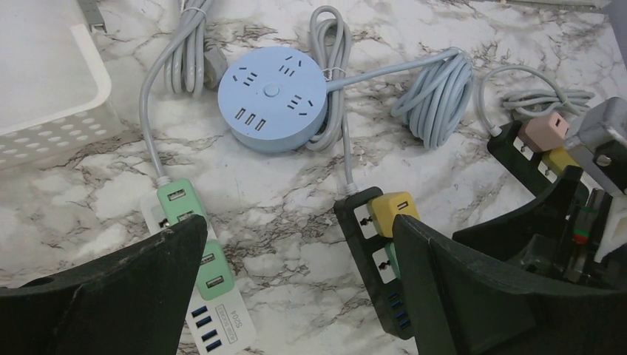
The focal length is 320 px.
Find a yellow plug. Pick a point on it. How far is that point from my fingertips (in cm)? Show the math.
Where the fingertips would meet: at (300, 221), depth ≈ 14.9 cm
Yellow plug: at (390, 205), depth ≈ 29.6 cm
Forward = object depth - fingertip depth = 29.6 - 14.9 = 14.7 cm
Right of the fingertips ≈ 7.6 cm
Down from the fingertips ≈ 0.3 cm
Straight-line distance = sqrt(forward^2 + right^2 + down^2) = sqrt(14.7^2 + 7.6^2 + 0.3^2) = 16.6 cm
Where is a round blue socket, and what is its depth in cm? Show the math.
Location: (273, 85)
Opposite edges: (227, 123), (323, 75)
Apparent span = sqrt((323 - 227)^2 + (123 - 75)^2) = 107 px
Actual span ≈ 10.6 cm
Depth = focal length * actual span / apparent span = 320 * 10.6 / 107 = 31.7 cm
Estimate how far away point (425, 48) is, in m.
0.45
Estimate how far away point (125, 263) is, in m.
0.09
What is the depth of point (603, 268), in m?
0.18
